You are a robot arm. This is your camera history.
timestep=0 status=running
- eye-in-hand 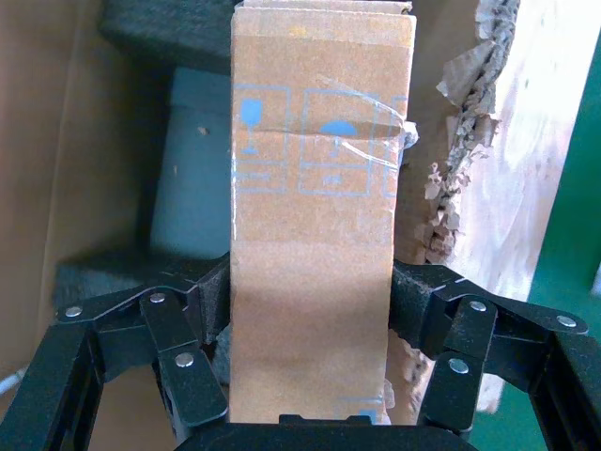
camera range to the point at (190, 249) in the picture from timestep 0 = 43.3 centimetres
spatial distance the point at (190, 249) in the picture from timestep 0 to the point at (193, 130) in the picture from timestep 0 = 12.5 centimetres
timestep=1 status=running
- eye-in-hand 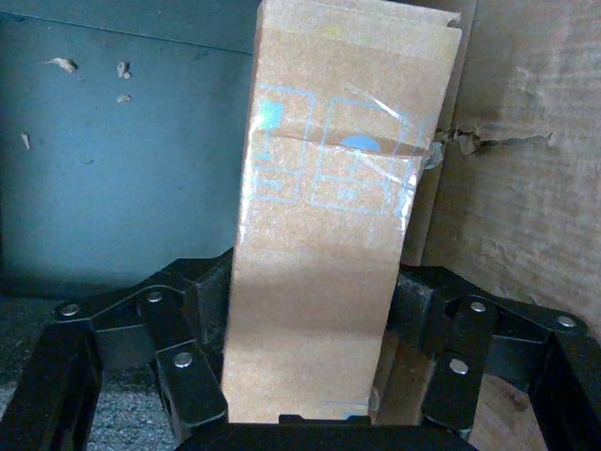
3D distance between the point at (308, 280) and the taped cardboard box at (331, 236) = 1.6 centimetres
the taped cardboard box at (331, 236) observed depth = 12.9 centimetres
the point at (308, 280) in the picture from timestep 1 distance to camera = 13.2 centimetres
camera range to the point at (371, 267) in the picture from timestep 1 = 13.2 centimetres
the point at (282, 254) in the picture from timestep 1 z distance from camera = 12.9 centimetres
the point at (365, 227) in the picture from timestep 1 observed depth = 12.9 centimetres
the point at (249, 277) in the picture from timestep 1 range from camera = 13.0 centimetres
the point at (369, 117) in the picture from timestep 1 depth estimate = 12.1 centimetres
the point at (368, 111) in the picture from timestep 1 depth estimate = 12.0 centimetres
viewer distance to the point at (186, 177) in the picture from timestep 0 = 42.2 centimetres
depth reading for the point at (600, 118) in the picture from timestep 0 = 41.1 centimetres
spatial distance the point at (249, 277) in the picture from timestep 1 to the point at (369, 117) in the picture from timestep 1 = 6.1 centimetres
